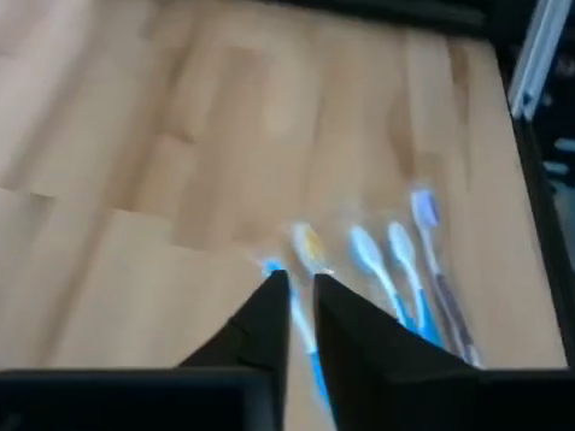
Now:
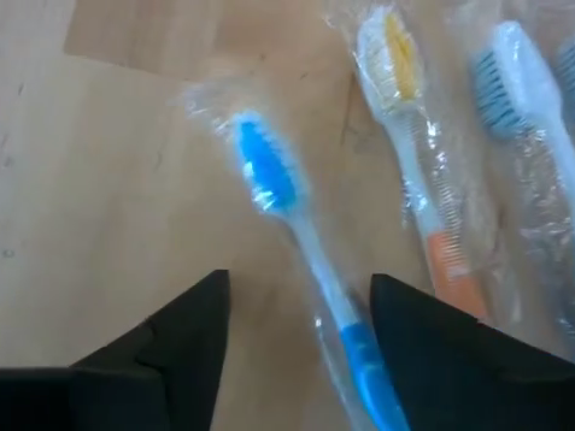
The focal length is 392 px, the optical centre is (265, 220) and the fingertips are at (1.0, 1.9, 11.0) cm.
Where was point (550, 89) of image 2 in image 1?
[377, 255]
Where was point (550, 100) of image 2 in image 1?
[377, 259]
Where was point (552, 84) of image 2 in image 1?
[378, 253]
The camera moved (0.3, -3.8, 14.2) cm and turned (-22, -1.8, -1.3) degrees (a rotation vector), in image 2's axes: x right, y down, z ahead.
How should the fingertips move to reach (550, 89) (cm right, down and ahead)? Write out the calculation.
Match in image 1: (377, 255)
Lens distortion: small
Corrected for the turn = (377, 255) rotated by (22, 1.8, 1.3) degrees = (396, 103)
Shift in x = 396 − 550 = -154 px
Pixels from centre = 396 − 265 = 131 px
Depth = (focal length × move right − pixels from centre × move ahead) / shift = (392 × 0.3 − 131 × 14.2) / (-154) = (117.6 − 1860.2) / (-154) = -1742.6 / (-154) = 11.3 cm
Right of the camera = (x − centre x) × depth / focal length = (550 − 265) × 11.3 / 392 = 8.2 cm
Down from the camera = (y − centre y) × depth / focal length = (89 − 220) × 11.3 / 392 = -3.8 cm
Offset = (right, down, depth) − fingertips = (8.2, -3.8, 11.3) − (1.0, 1.9, 11.0) = (7.2, -5.7, 0.3) cm
Between the fingers? no
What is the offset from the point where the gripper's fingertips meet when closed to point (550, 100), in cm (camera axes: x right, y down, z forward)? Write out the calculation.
Match in image 1: (377, 259)
Lens distortion: small
Corrected for the turn = (377, 259) rotated by (22, 1.8, 1.3) degrees = (396, 108)
Shift in x = 396 − 550 = -154 px
Pixels from centre = 396 − 265 = 131 px
Depth = (focal length × move right − pixels from centre × move ahead) / shift = (392 × 0.3 − 131 × 14.2) / (-154) = (117.6 − 1860.2) / (-154) = -1742.6 / (-154) = 11.3 cm
Right of the camera = (x − centre x) × depth / focal length = (550 − 265) × 11.3 / 392 = 8.2 cm
Down from the camera = (y − centre y) × depth / focal length = (100 − 220) × 11.3 / 392 = -3.5 cm
Offset = (right, down, depth) − fingertips = (8.2, -3.5, 11.3) − (1.0, 1.9, 11.0) = (7.2, -5.4, 0.3) cm
Between the fingers? no
